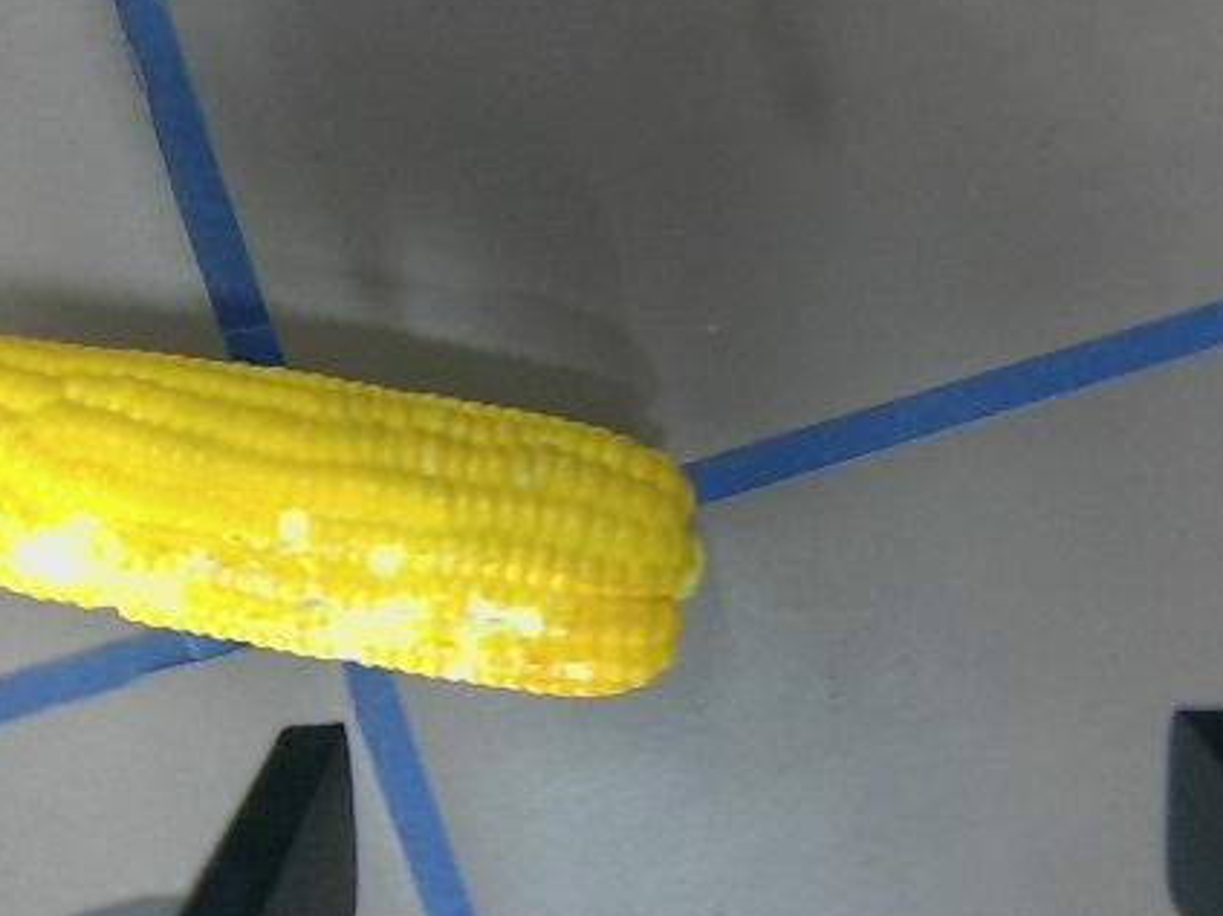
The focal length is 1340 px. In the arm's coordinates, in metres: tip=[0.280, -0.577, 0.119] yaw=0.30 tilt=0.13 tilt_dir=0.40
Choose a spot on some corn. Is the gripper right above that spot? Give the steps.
Corn: pixel (302, 512)
Going straight down, the gripper lands at: (659, 532)
Error right in the image ≈ -0.063 m
Error up in the image ≈ 0.009 m
Image right, in the arm's axes = (cos(yaw), sin(yaw)) = (cos(0.30), sin(0.30)) = (0.955, 0.296)
Image up, in the arm's axes = (-sin(yaw), cos(yaw)) = (-0.296, 0.955)
Move = error right × image right + error up × image up = -0.063 × (0.955, 0.296) + 0.009 × (-0.296, 0.955) = (-0.063, -0.010) m
New position = tip + move = (0.280, -0.577) + (-0.063, -0.010) = (0.217, -0.587) m
Length of the move = √((-0.063)² + (-0.010)²) = 0.064 m
Lined up (within 0.02 m)? 0.064 ≥ 0.02, so no
